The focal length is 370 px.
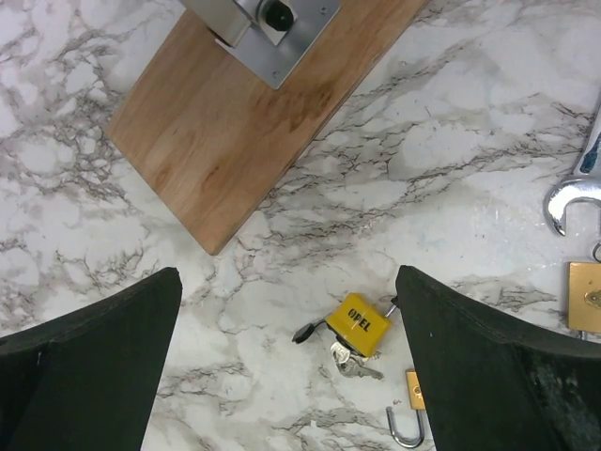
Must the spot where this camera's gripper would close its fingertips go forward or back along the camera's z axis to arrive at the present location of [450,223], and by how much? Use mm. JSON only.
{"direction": "forward", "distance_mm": 166}

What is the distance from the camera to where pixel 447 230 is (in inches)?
12.43

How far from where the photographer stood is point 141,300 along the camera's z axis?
0.365 ft

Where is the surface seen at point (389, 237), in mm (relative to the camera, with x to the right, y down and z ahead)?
(78, 9, 333)

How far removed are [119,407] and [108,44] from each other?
1.695 ft

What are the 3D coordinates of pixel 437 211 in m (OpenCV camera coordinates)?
(0.117, -0.014, 0.320)

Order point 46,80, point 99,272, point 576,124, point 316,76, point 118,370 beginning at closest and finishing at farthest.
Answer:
1. point 118,370
2. point 576,124
3. point 316,76
4. point 99,272
5. point 46,80

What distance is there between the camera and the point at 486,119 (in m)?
0.31

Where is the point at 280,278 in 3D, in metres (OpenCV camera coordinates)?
(-0.023, 0.051, 0.368)

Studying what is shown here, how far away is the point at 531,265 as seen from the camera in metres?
0.29

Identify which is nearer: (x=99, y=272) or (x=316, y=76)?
(x=316, y=76)

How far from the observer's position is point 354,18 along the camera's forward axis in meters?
0.34

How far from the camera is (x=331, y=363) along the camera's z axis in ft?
1.13

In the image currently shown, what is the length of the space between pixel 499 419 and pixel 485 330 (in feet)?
0.06

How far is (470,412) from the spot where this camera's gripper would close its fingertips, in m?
0.08

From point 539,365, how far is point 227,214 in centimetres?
34.1

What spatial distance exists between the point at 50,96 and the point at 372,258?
498mm

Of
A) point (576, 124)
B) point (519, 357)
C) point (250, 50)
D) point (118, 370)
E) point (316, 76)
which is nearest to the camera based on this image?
point (519, 357)

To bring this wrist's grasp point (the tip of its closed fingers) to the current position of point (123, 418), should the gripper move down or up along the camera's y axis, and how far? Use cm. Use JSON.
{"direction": "down", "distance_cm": 3.3}

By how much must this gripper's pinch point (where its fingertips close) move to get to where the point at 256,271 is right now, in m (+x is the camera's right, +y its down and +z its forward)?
(-0.041, 0.025, 0.229)

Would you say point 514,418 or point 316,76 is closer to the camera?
point 514,418

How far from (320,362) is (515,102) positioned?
28.4 centimetres

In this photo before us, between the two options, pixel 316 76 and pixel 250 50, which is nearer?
pixel 316 76

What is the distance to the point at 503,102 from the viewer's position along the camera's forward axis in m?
0.31

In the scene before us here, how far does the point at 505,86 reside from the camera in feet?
1.00

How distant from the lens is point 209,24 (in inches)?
12.33

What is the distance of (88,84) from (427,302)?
1.757 ft
